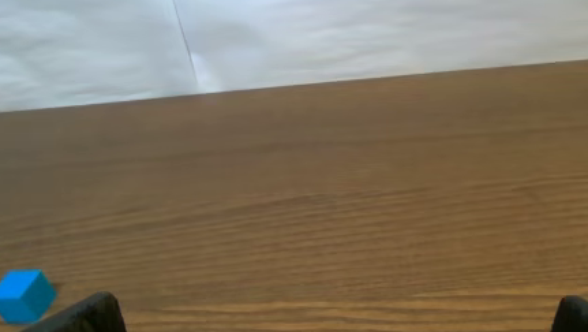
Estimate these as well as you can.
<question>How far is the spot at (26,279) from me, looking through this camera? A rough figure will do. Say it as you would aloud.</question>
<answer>thirty-four centimetres</answer>
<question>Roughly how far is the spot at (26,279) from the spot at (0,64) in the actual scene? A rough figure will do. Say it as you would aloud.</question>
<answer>forty-five centimetres</answer>
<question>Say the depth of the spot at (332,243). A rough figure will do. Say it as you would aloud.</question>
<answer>thirty-five centimetres</answer>
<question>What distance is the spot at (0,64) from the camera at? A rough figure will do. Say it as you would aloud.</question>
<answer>sixty-seven centimetres</answer>
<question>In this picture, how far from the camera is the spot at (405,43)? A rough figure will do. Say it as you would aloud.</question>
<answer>fifty-nine centimetres</answer>
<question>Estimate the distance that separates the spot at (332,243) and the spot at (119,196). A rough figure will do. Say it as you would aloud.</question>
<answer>twenty-three centimetres</answer>
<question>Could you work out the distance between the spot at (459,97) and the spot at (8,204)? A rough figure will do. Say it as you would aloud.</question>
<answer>fifty-one centimetres</answer>
